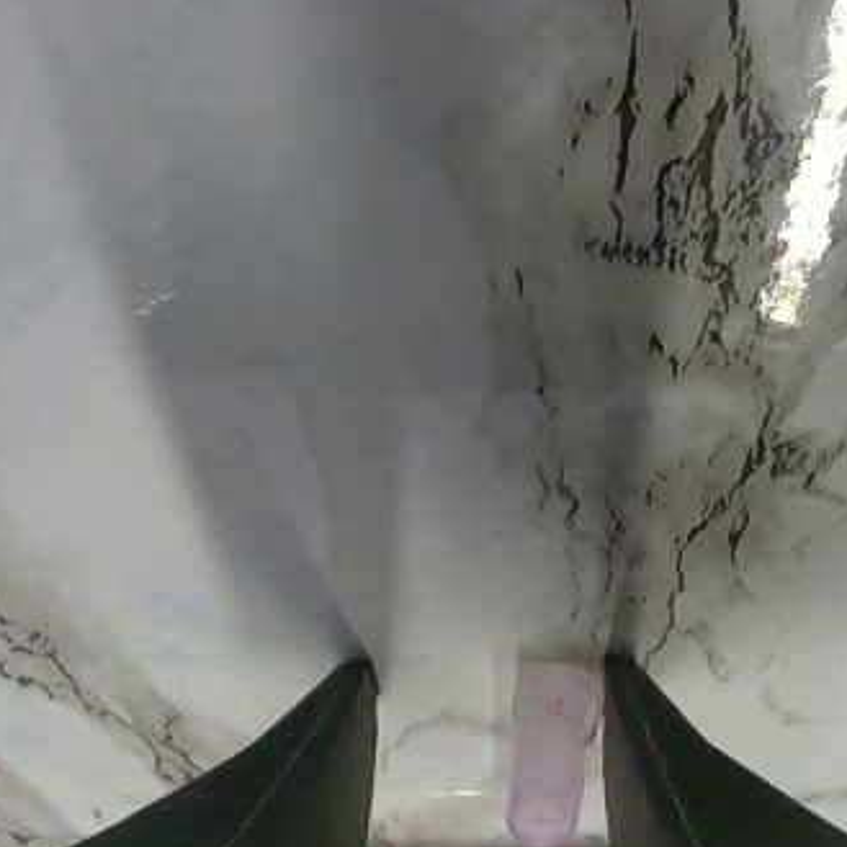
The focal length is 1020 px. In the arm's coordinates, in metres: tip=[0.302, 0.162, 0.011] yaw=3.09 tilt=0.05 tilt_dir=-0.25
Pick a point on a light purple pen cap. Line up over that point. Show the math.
Light purple pen cap: at (552, 753)
Going straight down, the gripper lands at: (488, 681)
Gap right in the picture ~ 0.009 m
Gap up in the picture ~ -0.022 m
Picture right, in the arm's axes = (cos(yaw), sin(yaw)) = (cos(3.09), sin(3.09)) = (-0.999, 0.052)
Picture up, in the arm's axes = (-sin(yaw), cos(yaw)) = (-0.052, -0.999)
Move = gap right * picture right + gap up * picture up = 0.009 * (-0.999, 0.052) + (-0.022) * (-0.052, -0.999) = (-0.008, 0.022) m
Goal = tip + move = (0.302, 0.162) + (-0.008, 0.022) = (0.294, 0.184) m
Length of the move = sqrt((-0.008)**2 + 0.022**2) = 0.023 m
Lined up before moving (within 0.02 m)? 0.023 >= 0.02, so no
